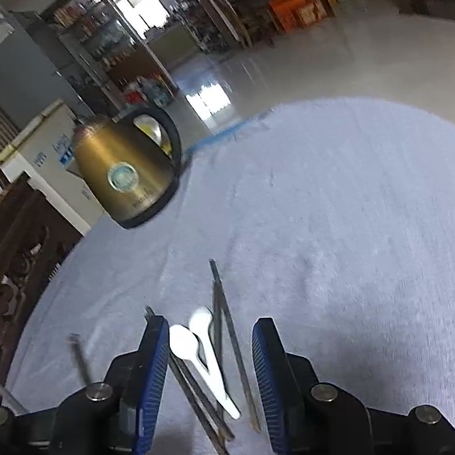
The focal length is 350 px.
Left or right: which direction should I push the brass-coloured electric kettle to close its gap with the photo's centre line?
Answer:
right
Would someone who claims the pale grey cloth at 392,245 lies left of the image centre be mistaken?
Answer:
yes
